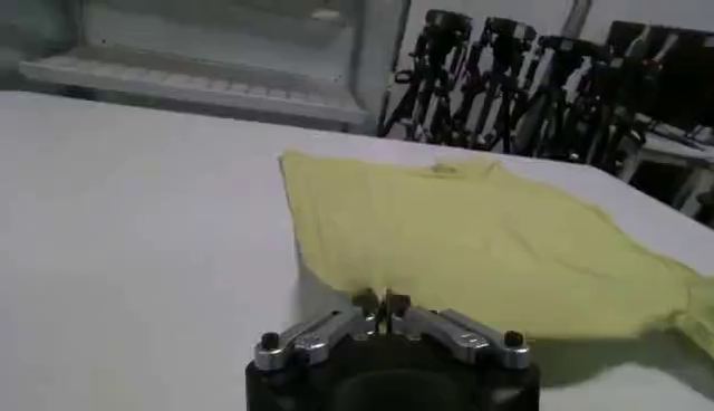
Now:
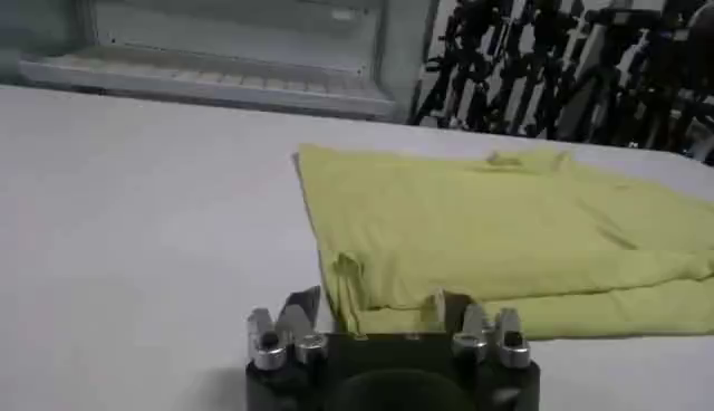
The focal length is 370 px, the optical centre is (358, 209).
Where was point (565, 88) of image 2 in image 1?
[522, 102]
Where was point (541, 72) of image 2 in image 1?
[498, 88]
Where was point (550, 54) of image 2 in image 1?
[506, 73]
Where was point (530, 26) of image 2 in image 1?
[489, 48]
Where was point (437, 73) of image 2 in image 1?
[407, 85]
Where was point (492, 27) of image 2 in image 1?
[454, 48]
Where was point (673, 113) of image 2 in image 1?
[611, 128]
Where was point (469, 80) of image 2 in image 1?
[433, 94]
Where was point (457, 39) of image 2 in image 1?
[426, 57]
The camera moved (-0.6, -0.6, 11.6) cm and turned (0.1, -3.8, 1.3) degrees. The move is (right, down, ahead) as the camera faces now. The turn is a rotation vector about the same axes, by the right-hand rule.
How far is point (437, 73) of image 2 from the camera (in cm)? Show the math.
Same point in image 1: (407, 85)
Lens distortion: small
With the camera's turn undone = (407, 85) rotated by (-0.1, 3.8, -1.3) degrees = (429, 83)
Shift in y = 83 - 73 = 10 px
Pixels from centre = 83 - 209 = -126 px
Depth = (focal length × move down - pixels from centre × move ahead) / shift = (370 × (-0.6) - (-126) × 11.6) / 10 = (-222 - (-1461.6)) / 10 = 1239.6 / 10 = 124.0 cm
